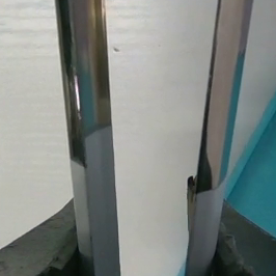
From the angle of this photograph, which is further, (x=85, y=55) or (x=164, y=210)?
(x=164, y=210)

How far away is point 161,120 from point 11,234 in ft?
0.390

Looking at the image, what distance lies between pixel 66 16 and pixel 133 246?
203 millimetres

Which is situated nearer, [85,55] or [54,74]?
[85,55]

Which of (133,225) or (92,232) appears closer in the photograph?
(92,232)

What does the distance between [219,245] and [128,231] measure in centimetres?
16.4

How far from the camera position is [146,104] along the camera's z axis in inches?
8.17

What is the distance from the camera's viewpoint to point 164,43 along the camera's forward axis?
19.2 cm

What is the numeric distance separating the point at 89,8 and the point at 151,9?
0.123 metres

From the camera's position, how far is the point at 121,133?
21.7 cm

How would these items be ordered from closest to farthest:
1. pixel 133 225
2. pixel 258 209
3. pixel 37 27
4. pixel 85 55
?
pixel 85 55, pixel 37 27, pixel 258 209, pixel 133 225

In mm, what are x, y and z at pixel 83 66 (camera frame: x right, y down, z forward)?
(-8, -11, 69)

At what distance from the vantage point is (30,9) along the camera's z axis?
0.194 m

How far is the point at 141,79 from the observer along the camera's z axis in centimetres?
20.2

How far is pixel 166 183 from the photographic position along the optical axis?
0.749 ft

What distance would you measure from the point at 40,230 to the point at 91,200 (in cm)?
2.4

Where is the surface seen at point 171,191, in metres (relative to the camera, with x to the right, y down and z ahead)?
(0.018, 0.027, 0.230)

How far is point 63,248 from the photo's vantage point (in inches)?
3.39

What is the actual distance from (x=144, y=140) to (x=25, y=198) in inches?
3.11

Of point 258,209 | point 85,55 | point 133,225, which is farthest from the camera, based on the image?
point 133,225

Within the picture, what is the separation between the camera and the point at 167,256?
0.831 ft

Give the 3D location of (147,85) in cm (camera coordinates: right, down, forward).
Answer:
(0.5, -2.4, 20.2)

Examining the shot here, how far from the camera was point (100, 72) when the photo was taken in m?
0.071
